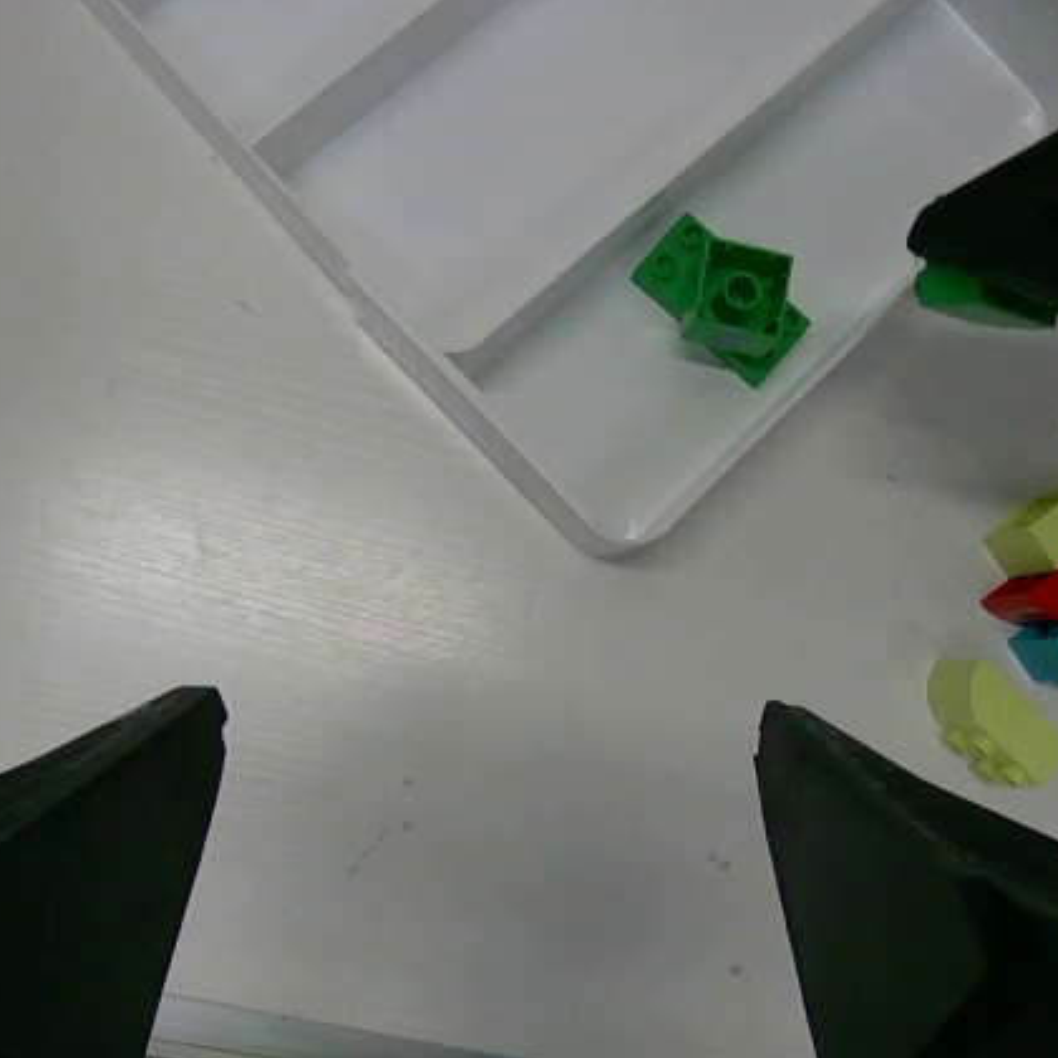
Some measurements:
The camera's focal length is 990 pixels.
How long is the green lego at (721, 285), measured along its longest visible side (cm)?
6.4 cm
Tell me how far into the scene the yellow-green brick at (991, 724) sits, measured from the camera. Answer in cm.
34.8 cm
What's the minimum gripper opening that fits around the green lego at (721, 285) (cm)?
3.8 cm
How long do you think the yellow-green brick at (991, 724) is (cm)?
5.4 cm
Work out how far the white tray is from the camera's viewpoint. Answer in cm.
36.9 cm
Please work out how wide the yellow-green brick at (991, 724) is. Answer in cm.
3.2 cm
